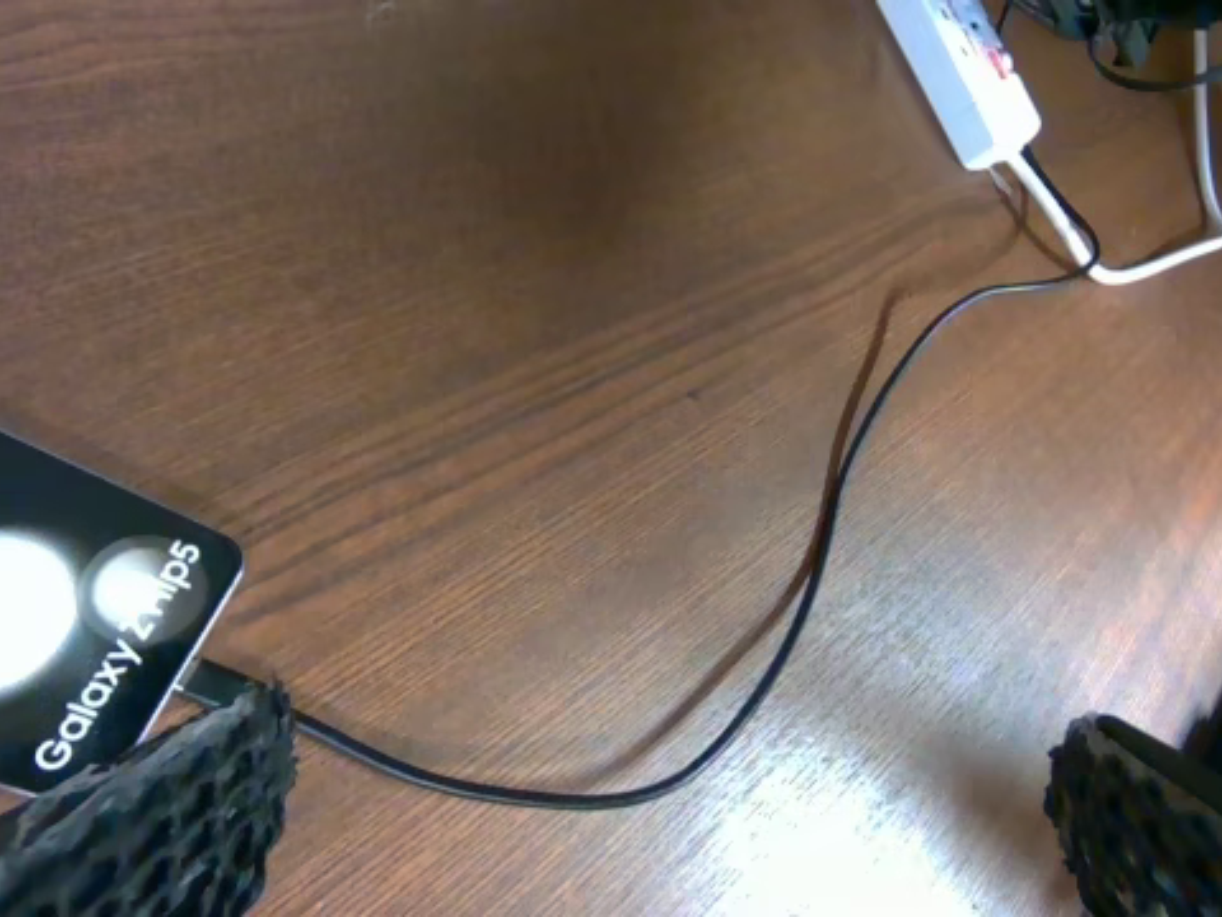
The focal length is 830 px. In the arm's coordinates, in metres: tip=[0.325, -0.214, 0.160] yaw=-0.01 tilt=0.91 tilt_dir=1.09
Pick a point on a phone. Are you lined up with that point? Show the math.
Phone: at (52, 584)
Spot straight below the gripper: (383, 738)
Error right in the image: about -0.084 m
Error up in the image: about 0.034 m
Image right, in the arm's axes = (cos(yaw), sin(yaw)) = (cos(-0.01), sin(-0.01)) = (1.000, -0.010)
Image up, in the arm's axes = (-sin(yaw), cos(yaw)) = (0.010, 1.000)
Move = error right * image right + error up * image up = -0.084 * (1.000, -0.010) + 0.034 * (0.010, 1.000) = (-0.084, 0.035) m
Goal = tip + move = (0.325, -0.214) + (-0.084, 0.035) = (0.241, -0.179) m
Distance to move = sqrt((-0.084)^2 + 0.035^2) = 0.091 m
Lined up (within 0.02 m)? 0.091 >= 0.02, so no
